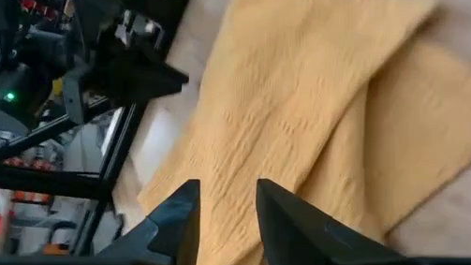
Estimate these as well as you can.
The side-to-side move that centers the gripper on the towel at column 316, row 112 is 7 cm to the right.
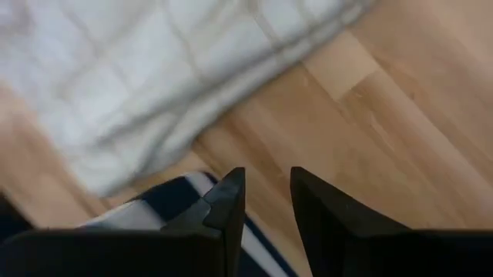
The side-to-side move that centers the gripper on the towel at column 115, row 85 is 14 cm to the left.
